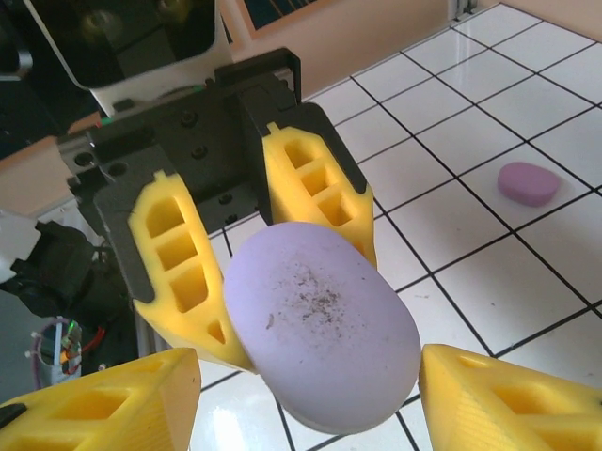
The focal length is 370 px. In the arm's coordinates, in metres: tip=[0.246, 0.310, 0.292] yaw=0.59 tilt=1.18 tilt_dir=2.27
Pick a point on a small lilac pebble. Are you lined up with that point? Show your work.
Small lilac pebble: at (527, 183)
Going straight down, the gripper lands at: (308, 366)
Offset right in the picture ≈ 0.188 m
Offset up in the picture ≈ 0.261 m
Picture right, in the arm's axes = (cos(yaw), sin(yaw)) = (cos(0.59), sin(0.59)) = (0.831, 0.556)
Picture up, in the arm's axes = (-sin(yaw), cos(yaw)) = (-0.556, 0.831)
Move = offset right · picture right + offset up · picture up = 0.188 · (0.831, 0.556) + 0.261 · (-0.556, 0.831) = (0.011, 0.321) m
New position = tip + move = (0.246, 0.310) + (0.011, 0.321) = (0.257, 0.631) m
Distance to move = √(0.011² + 0.321²) = 0.321 m
Lined up (within 0.02 m)? 0.321 ≥ 0.02, so no
